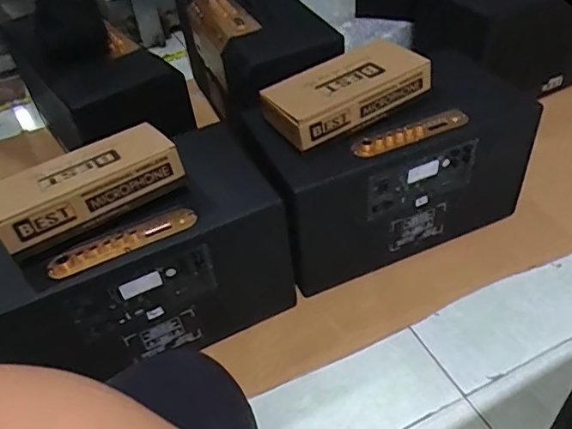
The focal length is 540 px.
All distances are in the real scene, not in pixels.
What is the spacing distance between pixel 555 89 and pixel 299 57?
78.8 cm

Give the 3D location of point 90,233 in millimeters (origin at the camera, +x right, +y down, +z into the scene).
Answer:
(-300, 30, 824)

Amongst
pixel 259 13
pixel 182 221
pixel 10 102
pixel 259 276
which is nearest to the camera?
pixel 182 221

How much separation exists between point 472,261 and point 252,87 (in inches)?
23.20

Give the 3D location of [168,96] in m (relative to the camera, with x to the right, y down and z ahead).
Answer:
(-0.256, -0.258, 1.170)

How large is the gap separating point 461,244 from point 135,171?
0.706 metres

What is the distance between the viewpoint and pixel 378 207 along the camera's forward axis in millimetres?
984

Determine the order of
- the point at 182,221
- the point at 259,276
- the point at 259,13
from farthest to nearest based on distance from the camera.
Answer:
the point at 259,13 > the point at 259,276 > the point at 182,221

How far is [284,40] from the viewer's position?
1.186 meters

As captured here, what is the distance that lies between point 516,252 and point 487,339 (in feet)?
0.762

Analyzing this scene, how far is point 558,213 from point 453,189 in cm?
29.7

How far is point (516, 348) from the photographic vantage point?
966 mm

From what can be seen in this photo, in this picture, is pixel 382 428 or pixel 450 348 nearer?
pixel 382 428

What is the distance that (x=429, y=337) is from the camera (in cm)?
98.5

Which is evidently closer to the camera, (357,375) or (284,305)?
(357,375)

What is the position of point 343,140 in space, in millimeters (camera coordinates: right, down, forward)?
(104, -133, 961)

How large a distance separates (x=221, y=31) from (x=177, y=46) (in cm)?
90.4

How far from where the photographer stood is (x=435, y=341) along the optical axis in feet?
3.213

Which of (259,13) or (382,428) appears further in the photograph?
(259,13)

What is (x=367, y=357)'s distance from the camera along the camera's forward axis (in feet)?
3.148

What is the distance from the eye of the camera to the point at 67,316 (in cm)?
80.7

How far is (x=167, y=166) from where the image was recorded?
836mm

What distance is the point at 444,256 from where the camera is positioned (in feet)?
3.710
